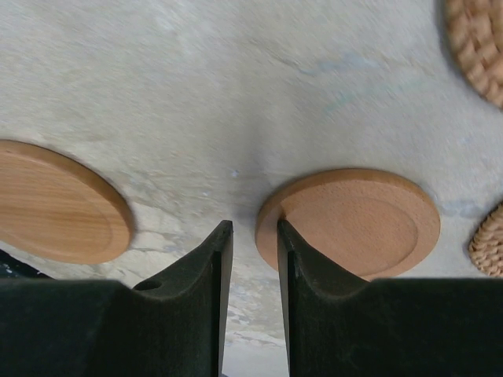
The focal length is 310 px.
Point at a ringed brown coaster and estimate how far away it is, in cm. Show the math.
Pixel: (371, 220)
Endpoints: (259, 212), (438, 232)
Span in the image = sqrt((438 - 259)**2 + (232 - 212)**2) = 180 px
Actual span ~ 8.5 cm
Depth = focal length * actual span / span in the image = 310 * 8.5 / 180 = 14.6 cm
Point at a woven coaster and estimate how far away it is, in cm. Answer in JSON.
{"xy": [474, 20], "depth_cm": 8.3}
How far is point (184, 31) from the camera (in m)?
0.10
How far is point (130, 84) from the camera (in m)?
0.11
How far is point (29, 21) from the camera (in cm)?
9.6
